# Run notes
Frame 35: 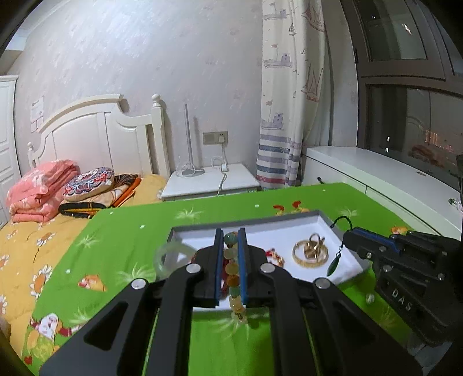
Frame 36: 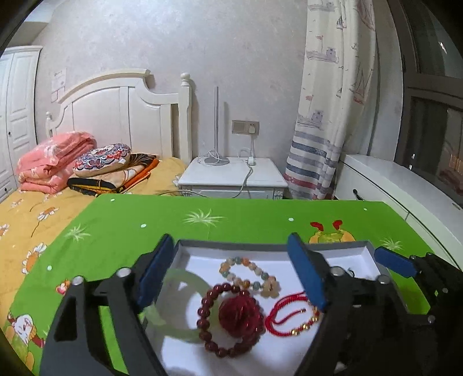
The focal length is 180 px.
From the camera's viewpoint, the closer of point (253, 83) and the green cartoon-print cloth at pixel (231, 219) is the green cartoon-print cloth at pixel (231, 219).
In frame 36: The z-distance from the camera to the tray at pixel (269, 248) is 22.2 cm.
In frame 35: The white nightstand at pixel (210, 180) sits 100.8 cm from the camera.
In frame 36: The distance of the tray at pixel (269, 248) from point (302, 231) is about 10.1 cm.
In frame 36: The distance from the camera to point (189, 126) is 105.9 cm.
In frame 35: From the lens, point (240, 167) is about 119.7 cm away.
